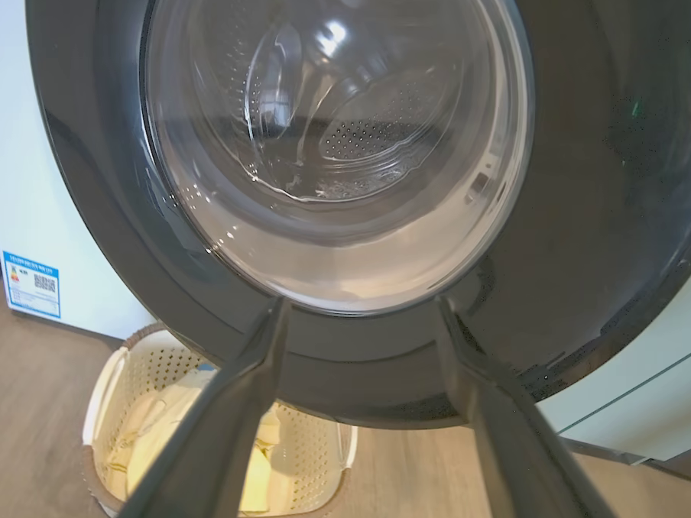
Of the spot at pixel 687,469 and the spot at pixel 63,98, the more remote from the camera is the spot at pixel 687,469.
Between the spot at pixel 658,250 and the spot at pixel 75,436, the lens is nearest to the spot at pixel 658,250.
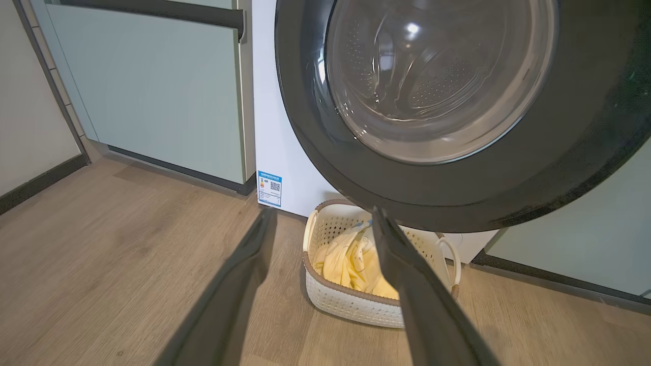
Of the spot at pixel 435,226 and the spot at pixel 203,126, the more remote from the camera is the spot at pixel 203,126.
Between the spot at pixel 256,44 and the spot at pixel 168,273, the lens is nearest to the spot at pixel 256,44.
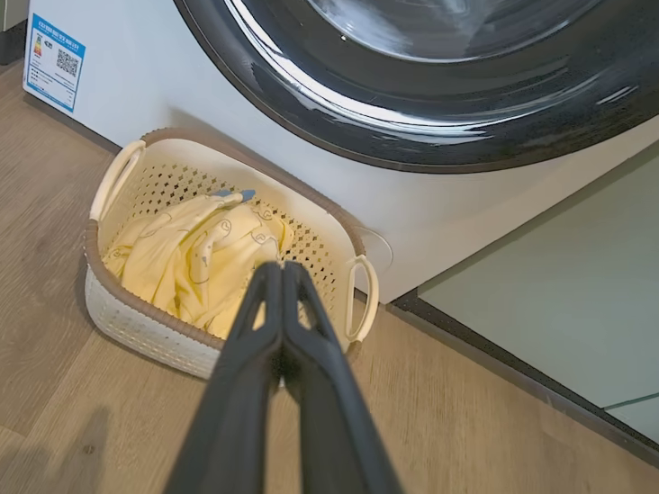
Of the spot at pixel 55,294 and the spot at pixel 484,374, the more remote from the camera is the spot at pixel 484,374.
Between the spot at pixel 40,168 and the spot at pixel 298,57, the lens is nearest to the spot at pixel 298,57.
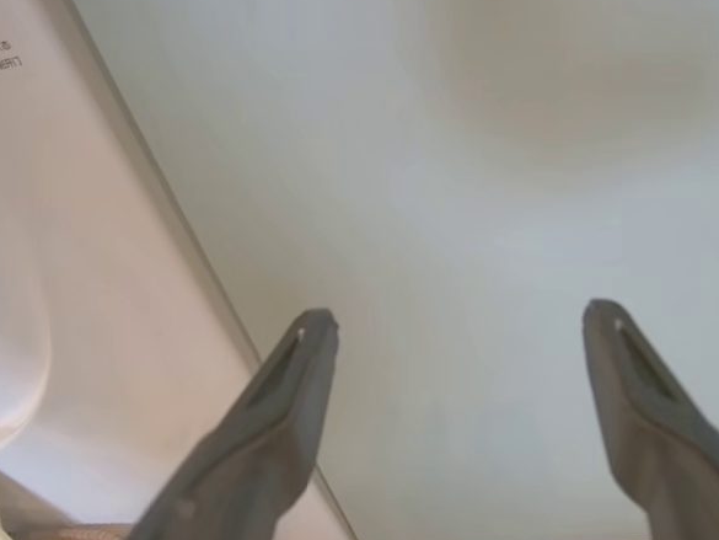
Of the spot at pixel 212,11 and the spot at pixel 567,427, the more remote from the camera is the spot at pixel 567,427.
Between the spot at pixel 607,131 and the spot at pixel 671,511, the lens is nearest to the spot at pixel 671,511.
